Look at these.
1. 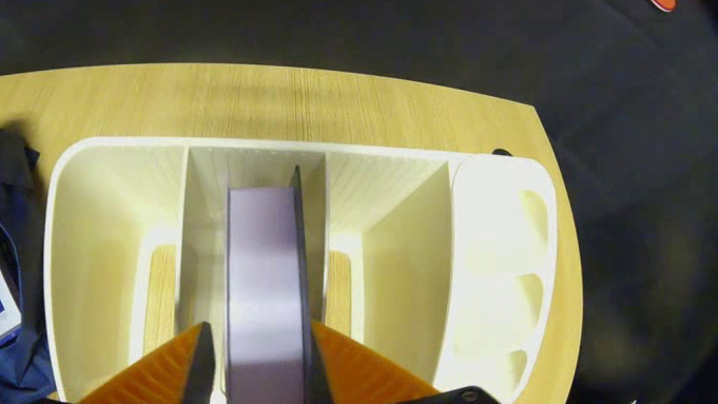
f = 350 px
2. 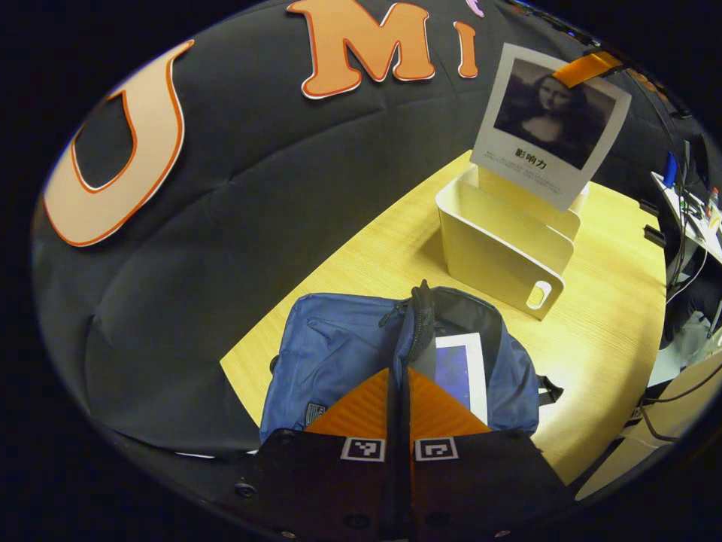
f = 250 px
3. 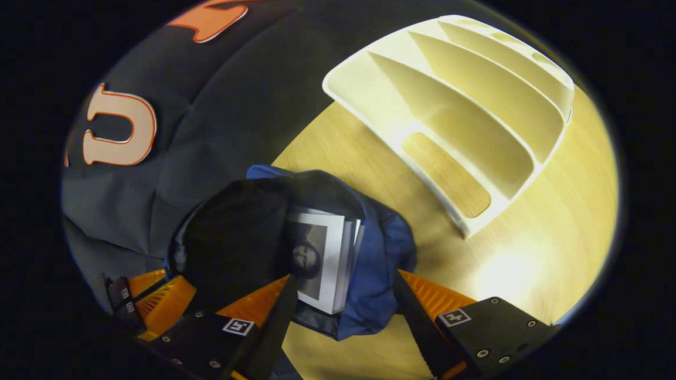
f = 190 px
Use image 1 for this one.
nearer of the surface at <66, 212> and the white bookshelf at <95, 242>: The surface at <66, 212>.
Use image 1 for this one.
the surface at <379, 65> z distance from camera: 42.3 cm.
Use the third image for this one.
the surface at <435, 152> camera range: 28.2 cm.
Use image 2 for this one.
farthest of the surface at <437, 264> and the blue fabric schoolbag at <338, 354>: The surface at <437, 264>.
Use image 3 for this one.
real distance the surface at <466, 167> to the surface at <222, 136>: 50.8 cm.
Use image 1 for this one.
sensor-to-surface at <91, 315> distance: 18.1 cm.
